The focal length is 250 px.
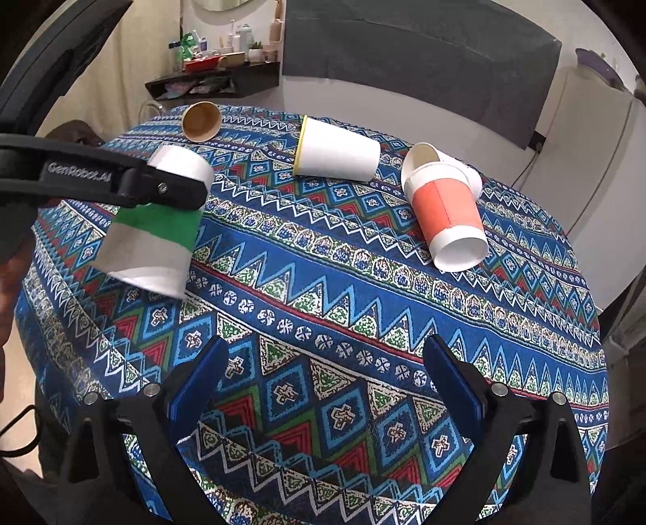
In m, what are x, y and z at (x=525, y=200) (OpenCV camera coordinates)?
(0.398, -0.134, 0.351)

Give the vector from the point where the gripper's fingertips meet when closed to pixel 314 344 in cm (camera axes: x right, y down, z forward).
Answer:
(-0.6, 1.3, 3.0)

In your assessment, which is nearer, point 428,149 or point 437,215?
point 437,215

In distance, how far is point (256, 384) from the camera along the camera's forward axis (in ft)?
0.452

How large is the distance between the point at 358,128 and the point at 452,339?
415 mm

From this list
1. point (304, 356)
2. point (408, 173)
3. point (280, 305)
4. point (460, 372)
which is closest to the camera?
point (460, 372)

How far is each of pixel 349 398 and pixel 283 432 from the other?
4.6 cm

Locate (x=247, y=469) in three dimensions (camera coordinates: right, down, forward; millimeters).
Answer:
(-43, 115, 103)

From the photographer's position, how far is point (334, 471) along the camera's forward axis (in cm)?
10.8

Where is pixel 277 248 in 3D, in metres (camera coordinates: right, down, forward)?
(-0.037, -0.017, 0.209)

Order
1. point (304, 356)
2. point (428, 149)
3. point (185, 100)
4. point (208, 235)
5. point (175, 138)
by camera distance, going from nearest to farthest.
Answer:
1. point (304, 356)
2. point (208, 235)
3. point (428, 149)
4. point (175, 138)
5. point (185, 100)

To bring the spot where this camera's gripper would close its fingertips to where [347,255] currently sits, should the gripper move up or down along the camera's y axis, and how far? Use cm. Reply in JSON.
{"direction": "up", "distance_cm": 4.8}

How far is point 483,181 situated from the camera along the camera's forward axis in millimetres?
345

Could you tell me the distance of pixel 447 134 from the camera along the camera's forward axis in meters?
0.850

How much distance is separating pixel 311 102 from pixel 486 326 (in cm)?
116.5

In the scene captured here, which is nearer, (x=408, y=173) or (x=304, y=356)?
(x=304, y=356)

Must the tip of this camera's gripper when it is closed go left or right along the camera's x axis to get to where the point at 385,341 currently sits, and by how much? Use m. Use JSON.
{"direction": "right", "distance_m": 0.044}

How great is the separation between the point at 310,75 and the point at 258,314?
114.4 cm

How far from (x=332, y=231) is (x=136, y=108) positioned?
53.97 inches

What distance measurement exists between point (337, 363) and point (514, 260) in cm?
25.5

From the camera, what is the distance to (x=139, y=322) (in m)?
0.148

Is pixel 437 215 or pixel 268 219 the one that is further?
pixel 268 219

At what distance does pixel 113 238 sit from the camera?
10.4 centimetres

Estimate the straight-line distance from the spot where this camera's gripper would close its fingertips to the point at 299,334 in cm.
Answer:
3.8

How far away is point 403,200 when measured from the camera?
10.96 inches

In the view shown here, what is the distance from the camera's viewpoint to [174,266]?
123mm

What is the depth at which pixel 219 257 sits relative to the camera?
0.643 ft
